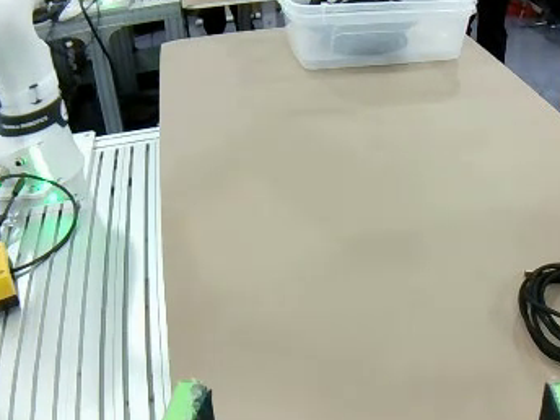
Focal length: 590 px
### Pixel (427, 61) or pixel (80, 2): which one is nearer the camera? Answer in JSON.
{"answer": "pixel (427, 61)"}

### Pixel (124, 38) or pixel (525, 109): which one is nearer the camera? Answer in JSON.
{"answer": "pixel (525, 109)"}

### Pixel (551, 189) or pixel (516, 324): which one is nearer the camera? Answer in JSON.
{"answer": "pixel (516, 324)"}

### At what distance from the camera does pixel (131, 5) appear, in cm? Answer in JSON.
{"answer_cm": 192.2}

